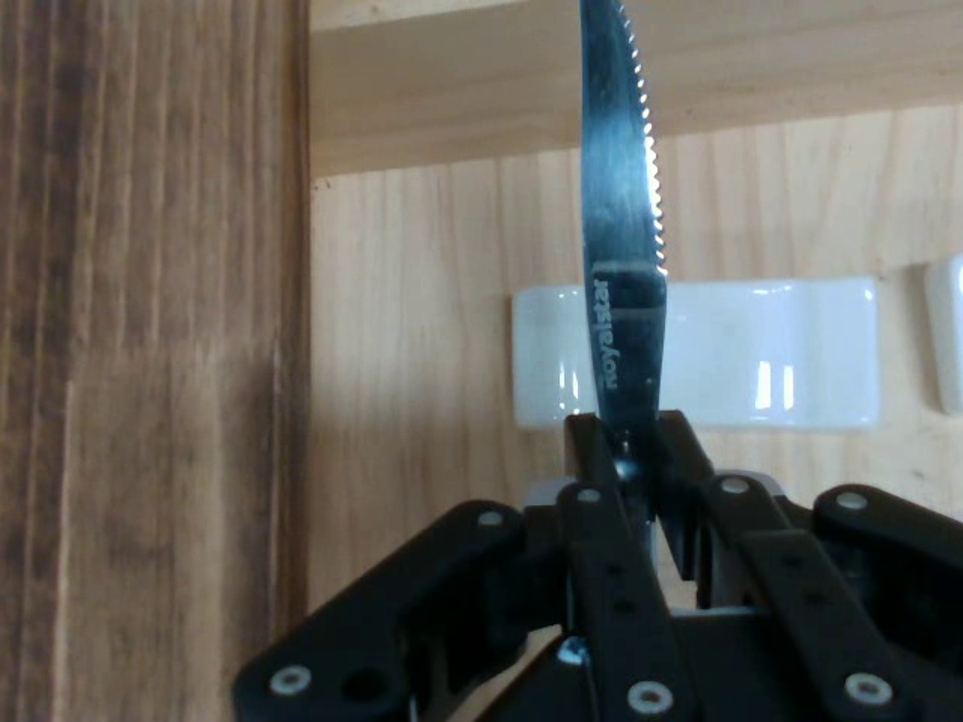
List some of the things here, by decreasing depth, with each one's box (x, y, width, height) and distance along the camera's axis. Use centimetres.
- wooden tray: [307, 0, 656, 605], 28.0 cm
- white ceramic dish: [513, 277, 367, 153], 25.3 cm

